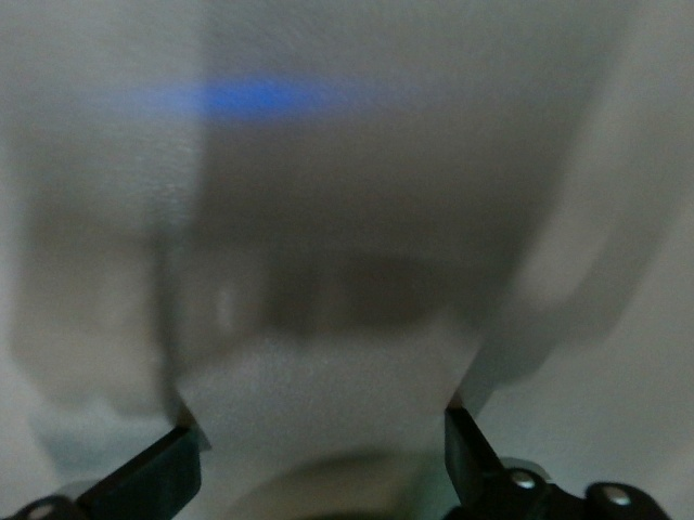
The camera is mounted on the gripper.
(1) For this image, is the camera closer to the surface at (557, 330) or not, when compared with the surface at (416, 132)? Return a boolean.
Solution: False
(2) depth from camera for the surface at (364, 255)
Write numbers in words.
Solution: Ten centimetres
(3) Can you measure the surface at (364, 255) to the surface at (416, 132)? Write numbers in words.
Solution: Three centimetres
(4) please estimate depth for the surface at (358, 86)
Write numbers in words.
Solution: Eight centimetres
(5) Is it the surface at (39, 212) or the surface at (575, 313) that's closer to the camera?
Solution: The surface at (39, 212)
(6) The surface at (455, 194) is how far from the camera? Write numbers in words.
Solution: Ten centimetres
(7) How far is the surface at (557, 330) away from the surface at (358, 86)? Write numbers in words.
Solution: Nine centimetres
